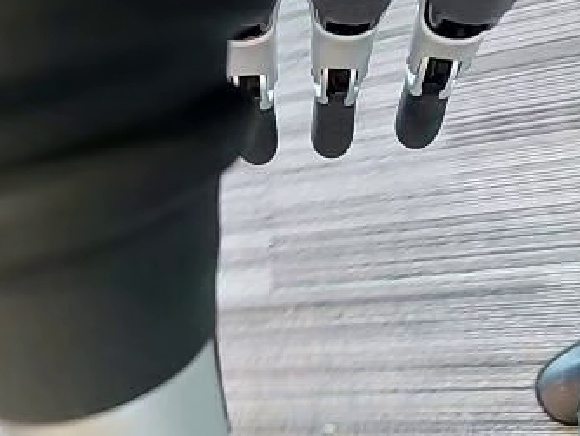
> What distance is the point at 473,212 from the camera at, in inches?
20.7 inches, roughly.
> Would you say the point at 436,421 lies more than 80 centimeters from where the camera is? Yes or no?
No
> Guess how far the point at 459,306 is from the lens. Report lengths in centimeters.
It's 52.3 centimeters away.
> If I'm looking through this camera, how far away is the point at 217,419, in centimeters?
7.8 centimeters or so.
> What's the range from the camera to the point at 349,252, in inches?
I'd estimate 22.4 inches.
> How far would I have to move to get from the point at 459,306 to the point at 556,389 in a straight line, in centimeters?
~10.8 centimeters
